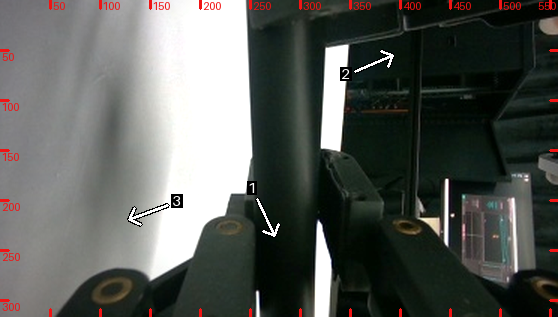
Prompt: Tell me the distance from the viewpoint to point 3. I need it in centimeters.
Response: approximately 12.9 centimeters

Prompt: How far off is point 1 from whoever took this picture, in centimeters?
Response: approximately 7.1 centimeters

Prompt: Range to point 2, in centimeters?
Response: approximately 152.2 centimeters

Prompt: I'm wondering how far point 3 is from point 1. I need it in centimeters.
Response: approximately 8.3 centimeters

